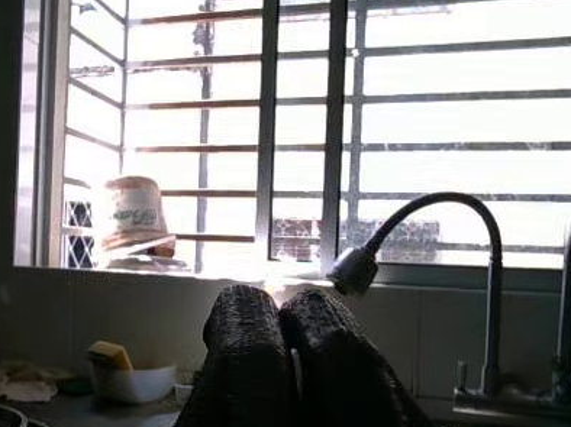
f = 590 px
Determine whether the spot at <490, 297> or the spot at <19, 7> is closer to the camera.
Should be the spot at <490, 297>.
what is distance of the spot at <84, 232> to the camera
About 47.3 inches.
Please determine whether the spot at <149, 201> is closer to the camera than the spot at <184, 293>.
no
